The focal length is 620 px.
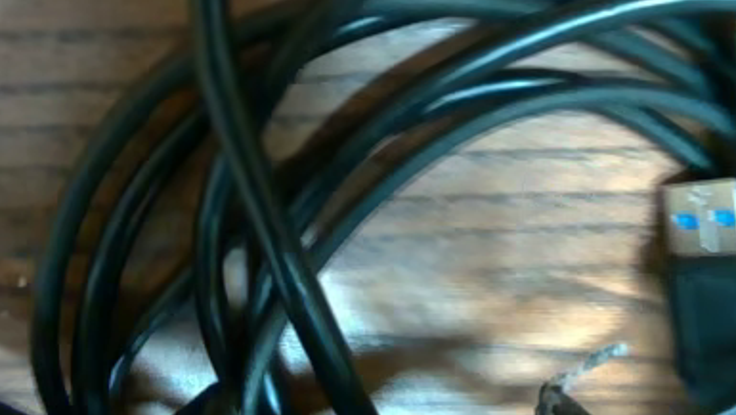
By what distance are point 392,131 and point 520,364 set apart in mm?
53

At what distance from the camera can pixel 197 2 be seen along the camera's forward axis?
0.078 metres

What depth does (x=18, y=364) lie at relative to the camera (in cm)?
10.0

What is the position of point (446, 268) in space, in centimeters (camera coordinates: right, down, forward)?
(1.3, 1.0, 10.5)

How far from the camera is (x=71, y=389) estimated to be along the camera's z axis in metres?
0.100

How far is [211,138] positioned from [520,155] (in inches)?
1.90

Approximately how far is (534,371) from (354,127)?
59 mm

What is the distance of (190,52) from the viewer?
85 millimetres

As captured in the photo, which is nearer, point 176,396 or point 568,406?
point 568,406

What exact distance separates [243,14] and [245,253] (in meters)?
0.036

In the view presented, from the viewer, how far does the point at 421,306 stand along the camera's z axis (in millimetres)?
107

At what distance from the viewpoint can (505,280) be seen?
0.108 meters

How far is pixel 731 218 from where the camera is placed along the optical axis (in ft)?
0.327

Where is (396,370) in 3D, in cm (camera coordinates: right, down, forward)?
(0.5, 2.9, 11.1)

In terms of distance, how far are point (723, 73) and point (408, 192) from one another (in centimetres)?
5.3

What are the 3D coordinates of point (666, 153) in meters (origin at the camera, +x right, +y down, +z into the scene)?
(0.051, -0.009, 0.103)

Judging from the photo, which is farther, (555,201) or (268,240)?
(555,201)

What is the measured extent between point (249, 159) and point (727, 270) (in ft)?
0.255

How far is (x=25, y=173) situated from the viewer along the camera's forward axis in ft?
0.295

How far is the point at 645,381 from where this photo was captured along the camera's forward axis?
0.121m
